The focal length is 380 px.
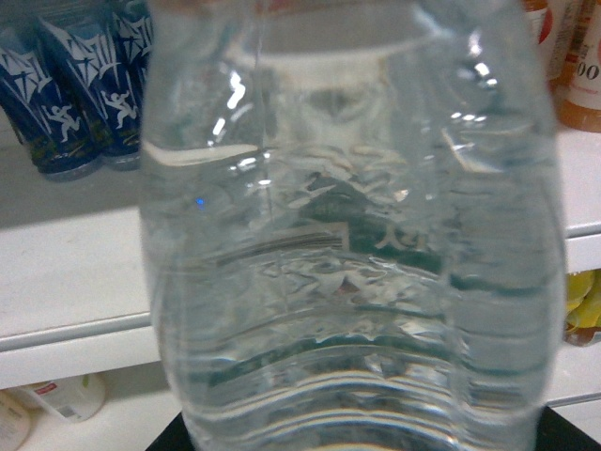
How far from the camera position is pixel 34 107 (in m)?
0.360

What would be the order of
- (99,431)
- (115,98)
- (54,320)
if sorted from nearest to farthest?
(54,320) → (115,98) → (99,431)

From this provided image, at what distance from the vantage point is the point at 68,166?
0.402 metres

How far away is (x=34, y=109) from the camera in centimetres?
36.1

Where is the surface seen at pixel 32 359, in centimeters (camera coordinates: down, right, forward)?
(9.0, -19.6, 26.5)

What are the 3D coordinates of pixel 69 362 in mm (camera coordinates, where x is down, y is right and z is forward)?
(94, -173, 270)

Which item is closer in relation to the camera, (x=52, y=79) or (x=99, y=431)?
(x=52, y=79)

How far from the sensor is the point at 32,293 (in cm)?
28.8

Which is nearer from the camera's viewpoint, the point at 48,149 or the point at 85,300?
the point at 85,300

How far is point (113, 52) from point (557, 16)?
42.9cm

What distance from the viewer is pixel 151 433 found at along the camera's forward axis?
1.648 feet

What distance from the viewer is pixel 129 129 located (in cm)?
37.2

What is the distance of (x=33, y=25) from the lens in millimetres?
376

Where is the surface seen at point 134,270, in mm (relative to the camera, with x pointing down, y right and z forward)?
(29, -136, 294)

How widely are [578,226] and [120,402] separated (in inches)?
23.19

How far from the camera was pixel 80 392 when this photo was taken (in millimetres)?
502

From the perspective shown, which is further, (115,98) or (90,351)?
(115,98)

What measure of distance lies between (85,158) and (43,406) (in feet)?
1.083

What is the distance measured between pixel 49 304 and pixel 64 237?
0.098 meters

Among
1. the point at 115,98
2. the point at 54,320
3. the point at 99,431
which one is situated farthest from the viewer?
the point at 99,431

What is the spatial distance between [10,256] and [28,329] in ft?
0.373

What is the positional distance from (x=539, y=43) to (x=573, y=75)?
0.045 m

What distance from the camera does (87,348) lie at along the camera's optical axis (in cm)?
26.7
